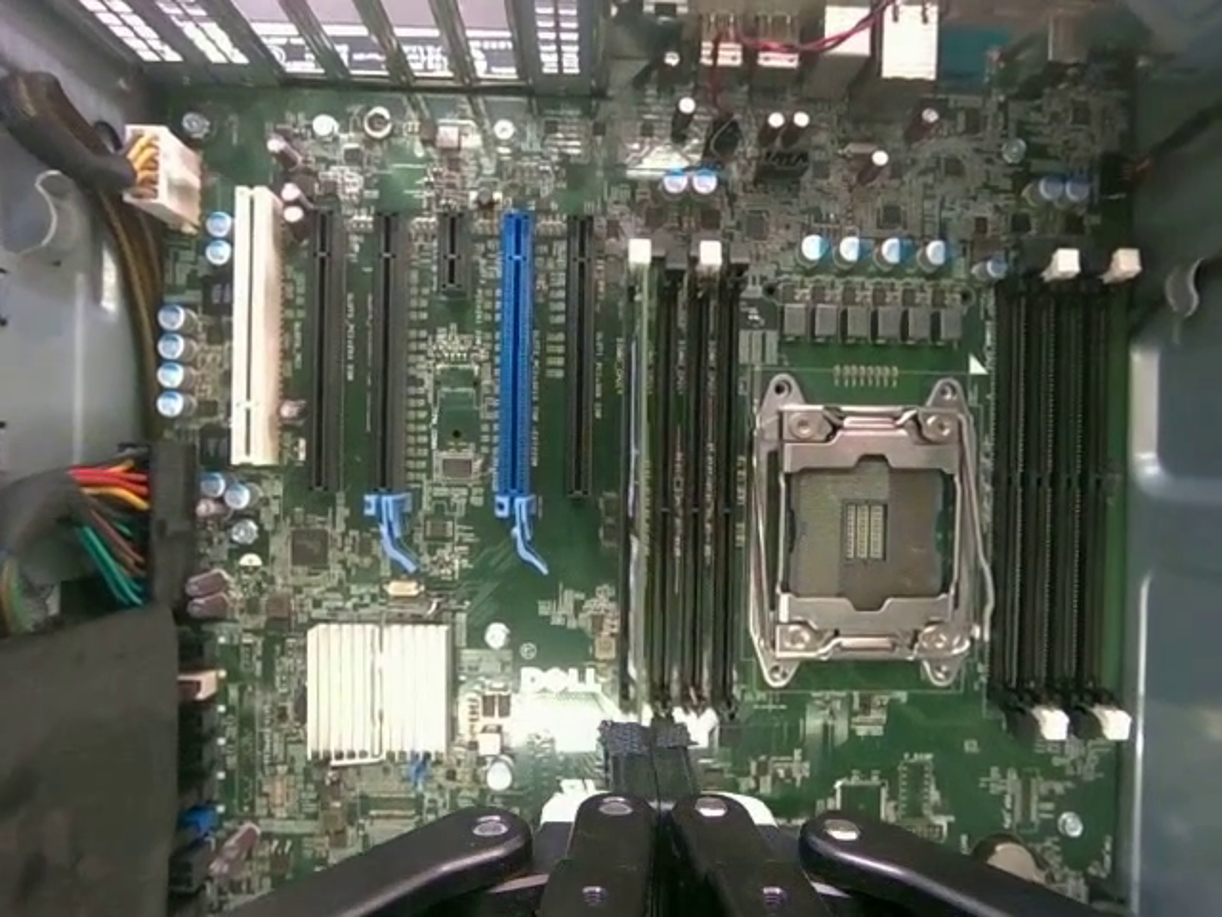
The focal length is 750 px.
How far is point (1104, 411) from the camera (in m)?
0.252
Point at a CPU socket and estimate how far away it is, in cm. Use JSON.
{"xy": [867, 545], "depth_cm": 25.1}
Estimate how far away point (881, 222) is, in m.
0.253
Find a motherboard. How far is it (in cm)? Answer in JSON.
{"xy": [690, 405], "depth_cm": 24.9}
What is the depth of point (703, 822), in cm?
9.5
